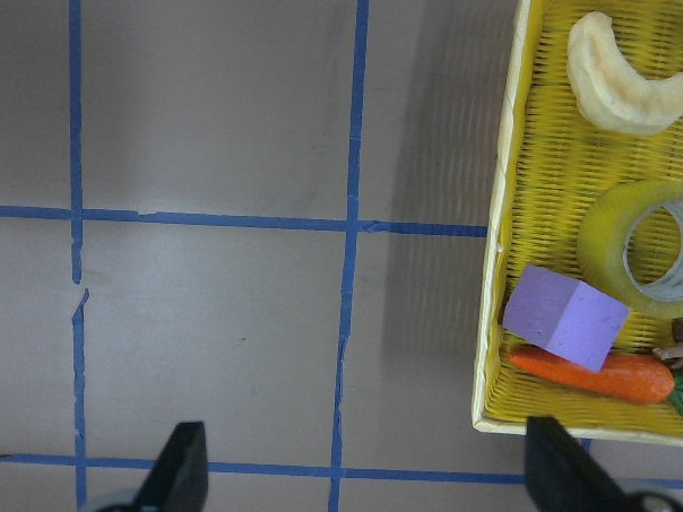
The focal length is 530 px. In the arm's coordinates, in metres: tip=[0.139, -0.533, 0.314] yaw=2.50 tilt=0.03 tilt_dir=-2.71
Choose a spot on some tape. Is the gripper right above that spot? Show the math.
Tape: at (608, 226)
Going straight down, the gripper lands at: (335, 276)
Error right in the picture ≈ 0.225 m
Error up in the picture ≈ 0.043 m
Picture right, in the arm's axes = (cos(yaw), sin(yaw)) = (cos(2.50), sin(2.50)) = (-0.801, 0.598)
Picture up, in the arm's axes = (-sin(yaw), cos(yaw)) = (-0.598, -0.801)
Move = error right * picture right + error up * picture up = 0.225 * (-0.801, 0.598) + 0.043 * (-0.598, -0.801) = (-0.206, 0.100) m
New position = tip + move = (0.139, -0.533) + (-0.206, 0.100) = (-0.067, -0.433) m
Distance to move = sqrt((-0.206)^2 + 0.100^2) = 0.229 m
Lined up (within 0.02 m)? 0.229 >= 0.02, so no
